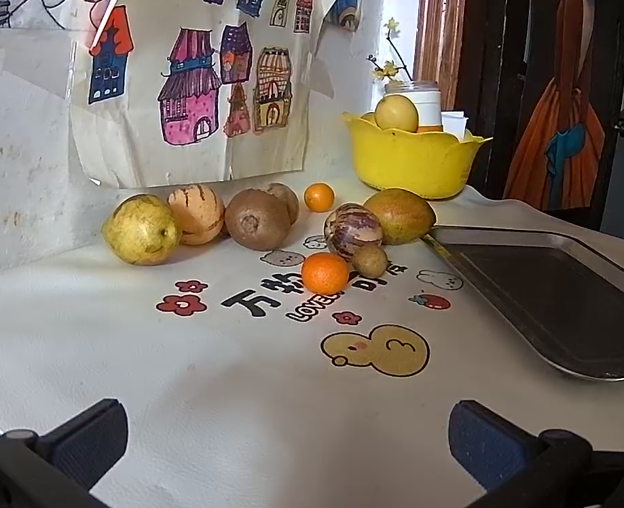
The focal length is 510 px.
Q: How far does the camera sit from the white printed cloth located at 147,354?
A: 0.251 meters or so.
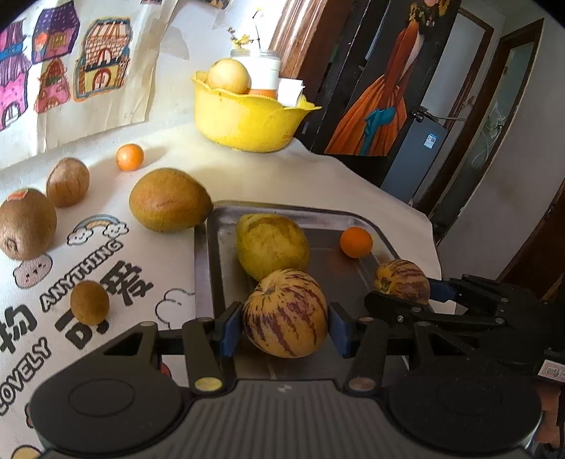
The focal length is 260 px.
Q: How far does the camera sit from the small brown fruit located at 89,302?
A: 0.118 meters or so.
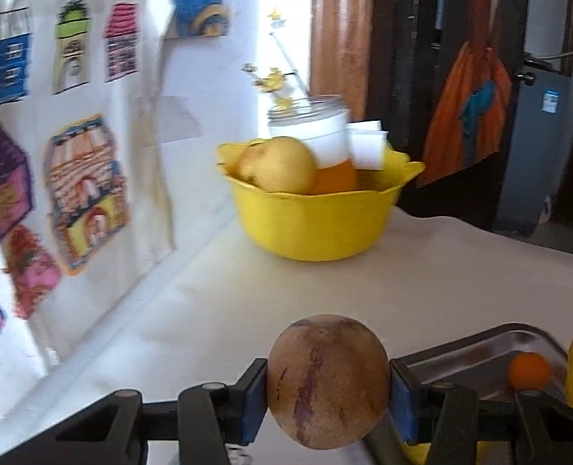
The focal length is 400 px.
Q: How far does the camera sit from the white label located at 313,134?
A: 0.367 meters or so.
